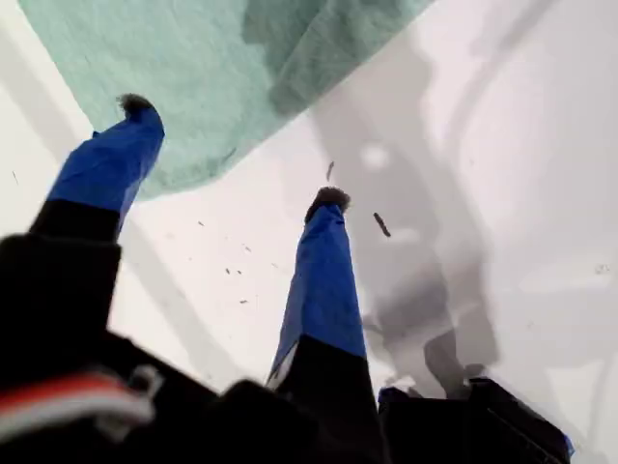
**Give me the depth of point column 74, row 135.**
0.274 m

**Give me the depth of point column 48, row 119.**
0.274 m

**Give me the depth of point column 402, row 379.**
0.292 m

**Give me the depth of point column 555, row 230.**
0.209 m

